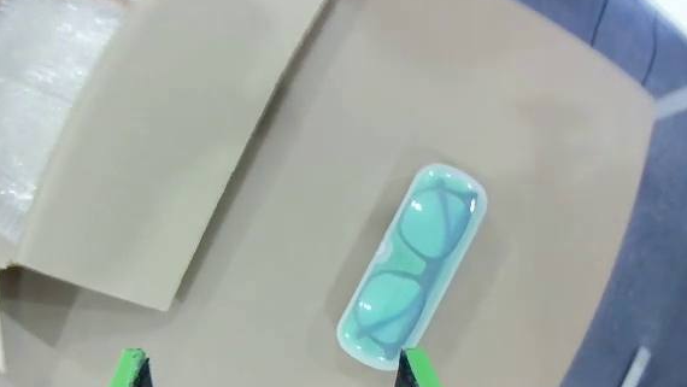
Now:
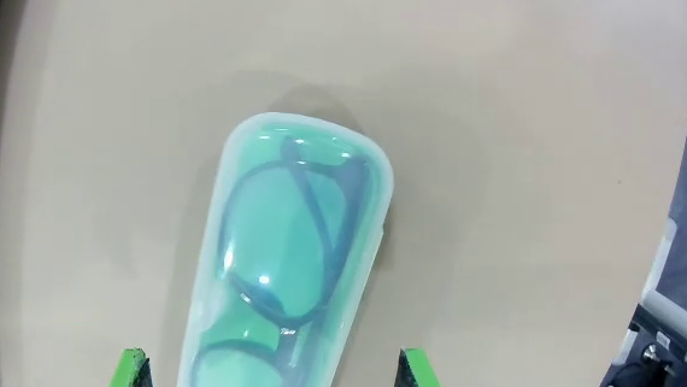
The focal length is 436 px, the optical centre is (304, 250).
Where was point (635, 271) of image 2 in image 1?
[593, 288]
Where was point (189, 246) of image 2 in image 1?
[369, 223]
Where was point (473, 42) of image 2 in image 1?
[520, 155]
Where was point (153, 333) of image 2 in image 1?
[331, 269]
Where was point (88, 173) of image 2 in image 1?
[320, 170]
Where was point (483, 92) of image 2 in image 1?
[522, 179]
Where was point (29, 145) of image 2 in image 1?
[283, 143]
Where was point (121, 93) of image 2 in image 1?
[351, 135]
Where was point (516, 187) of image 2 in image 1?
[531, 227]
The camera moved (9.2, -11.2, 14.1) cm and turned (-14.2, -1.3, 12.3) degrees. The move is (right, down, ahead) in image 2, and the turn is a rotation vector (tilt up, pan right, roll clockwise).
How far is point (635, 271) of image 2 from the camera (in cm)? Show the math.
Same point in image 1: (593, 288)
Lens distortion: too large to triangulate
Depth ≈ 17.2 cm
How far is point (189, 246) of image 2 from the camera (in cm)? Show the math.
Same point in image 1: (369, 223)
Lens distortion: small
Corrected for the turn = (369, 223) rotated by (14.2, 1.3, -12.3) degrees = (363, 96)
Disparity in x = 363 - 189 = 174 px
Pixels from centre = 363 - 304 = 59 px
Depth = (focal length × move right - pixels from centre × move ahead) / disparity = (436 × 9.2 - 59 × 14.1) / 174 = (4011.2 - 831.9) / 174 = 3179.3 / 174 = 18.3 cm
